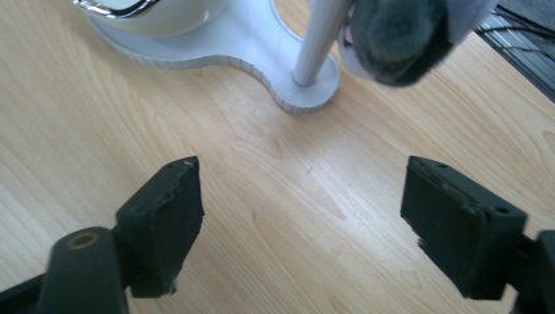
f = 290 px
Is the spot at (441, 215) or the spot at (467, 138) the nearer one?
spot at (441, 215)
What's the 3D distance the spot at (282, 168) to the spot at (139, 43) (inches)?
6.1
Checking: how far is the spot at (516, 162) from the spot at (467, 138) (inches)?
1.9
what is distance between the spot at (310, 156) and the spot at (441, 215)
[inches]
6.5
How far away does the spot at (282, 168) sit from the point where this was shot (inches)?
9.4
